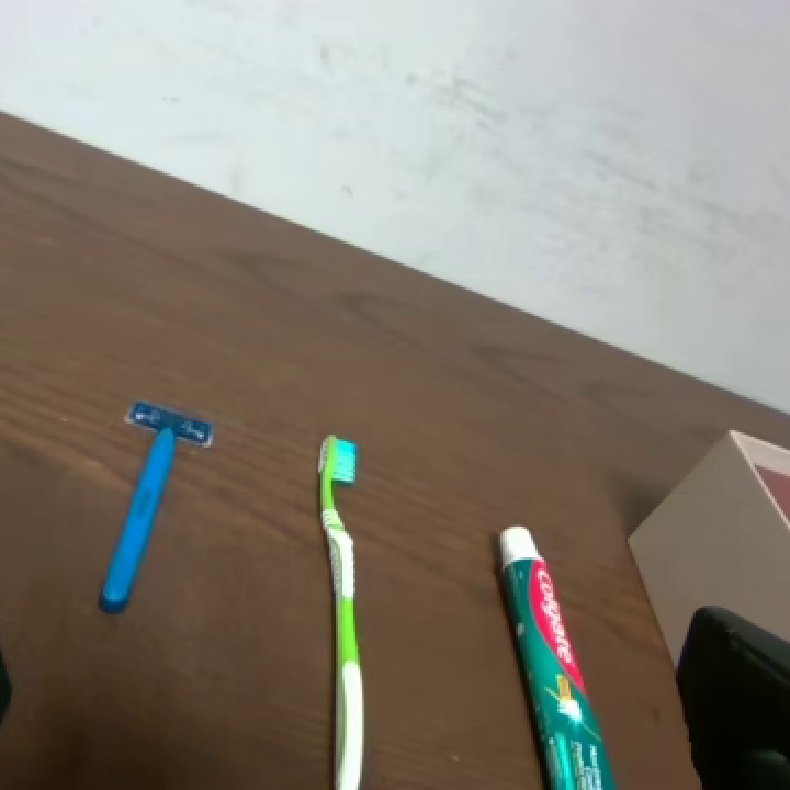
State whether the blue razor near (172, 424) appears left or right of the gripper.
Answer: left
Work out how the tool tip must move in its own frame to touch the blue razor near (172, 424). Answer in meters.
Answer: 0.077 meters left / 0.098 meters down / 0.244 meters forward
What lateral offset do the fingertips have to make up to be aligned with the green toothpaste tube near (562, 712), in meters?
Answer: 0.098 meters right
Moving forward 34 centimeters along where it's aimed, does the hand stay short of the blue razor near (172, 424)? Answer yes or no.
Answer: no
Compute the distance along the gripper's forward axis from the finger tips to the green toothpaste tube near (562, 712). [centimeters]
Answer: approximately 13.4 centimeters
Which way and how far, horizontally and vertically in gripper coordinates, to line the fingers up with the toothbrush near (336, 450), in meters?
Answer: 0.006 meters right / 0.119 meters down
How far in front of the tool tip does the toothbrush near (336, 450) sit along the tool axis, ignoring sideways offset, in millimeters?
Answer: approximately 255 millimeters
